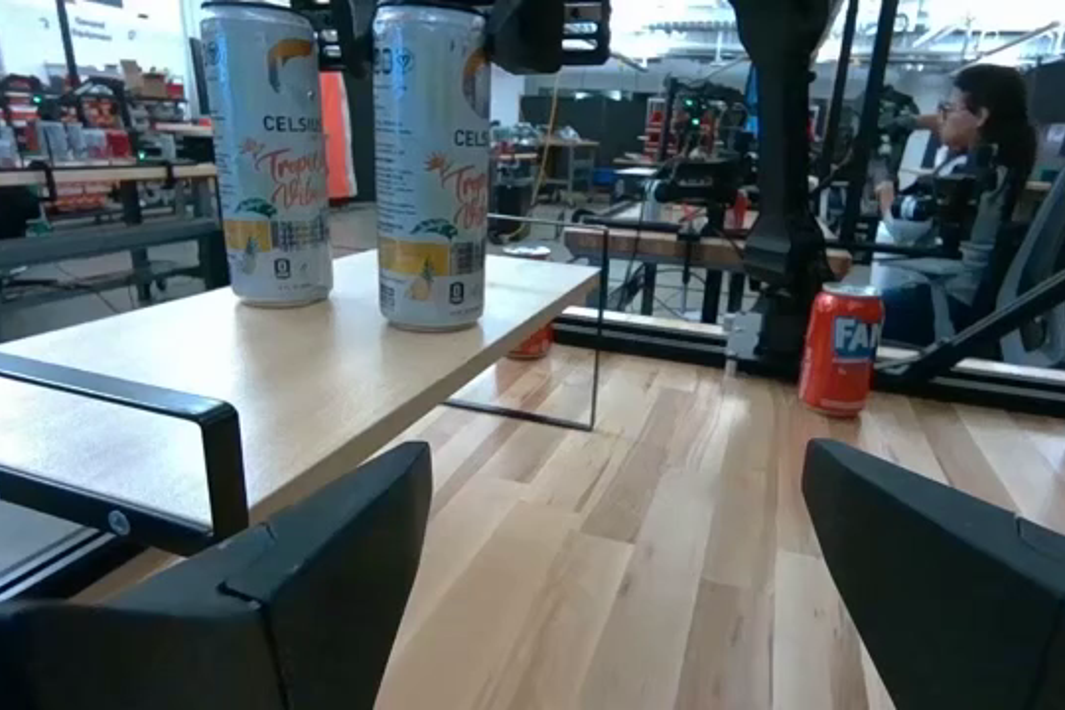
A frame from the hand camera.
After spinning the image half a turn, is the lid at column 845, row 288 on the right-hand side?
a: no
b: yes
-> a
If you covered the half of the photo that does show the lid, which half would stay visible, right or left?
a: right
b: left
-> b
